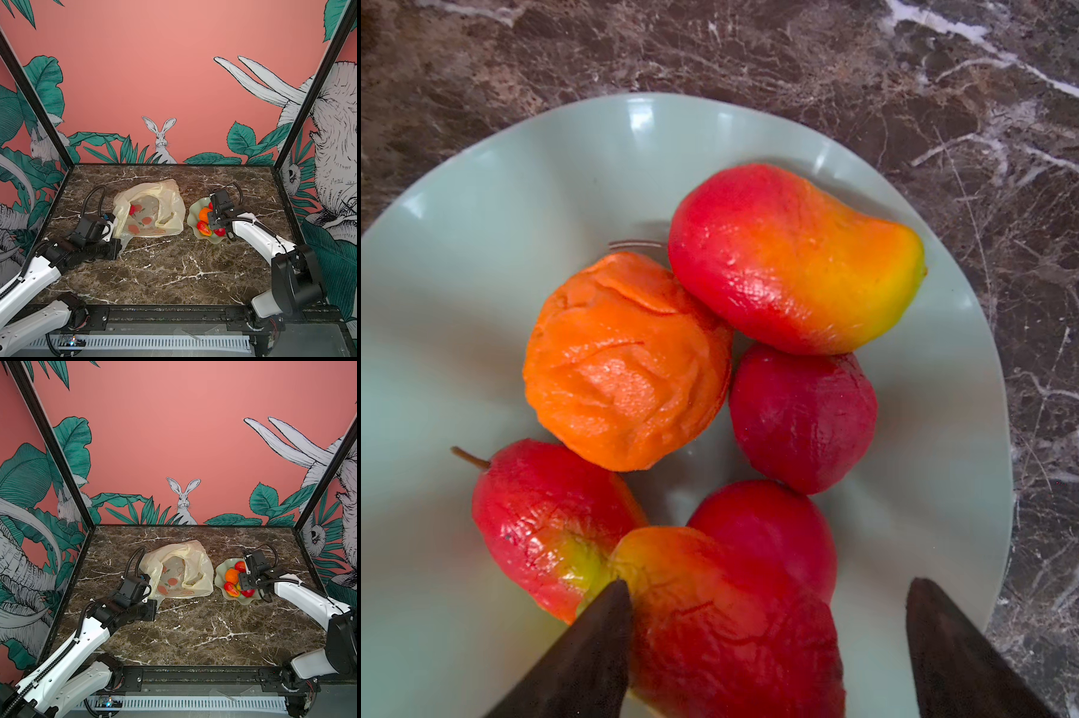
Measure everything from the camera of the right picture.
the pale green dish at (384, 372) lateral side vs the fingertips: Left.
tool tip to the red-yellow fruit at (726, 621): 1.4 cm.
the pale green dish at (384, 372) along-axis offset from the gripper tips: 4.8 cm.
